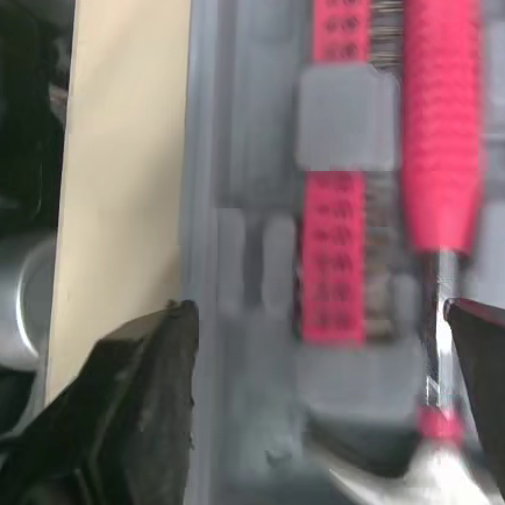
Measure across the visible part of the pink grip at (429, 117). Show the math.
Physical span ≈ 2.1 cm
Endpoints: (402, 117), (480, 118)
Span in pixels = √((480 - 402)² + (118 - 117)²) = 78 px
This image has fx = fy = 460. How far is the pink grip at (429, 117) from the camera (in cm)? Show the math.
Distance from the camera = focal length · physical span / span in pixels = 460 · 2.1 / 78 = 12.4 cm
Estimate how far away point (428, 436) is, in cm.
12.0
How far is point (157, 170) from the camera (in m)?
0.152
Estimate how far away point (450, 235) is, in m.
0.121
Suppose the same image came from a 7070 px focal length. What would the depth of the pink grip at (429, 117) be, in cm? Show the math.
Distance from the camera = focal length · physical span / span in pixels = 7070 · 2.1 / 78 = 190.3 cm
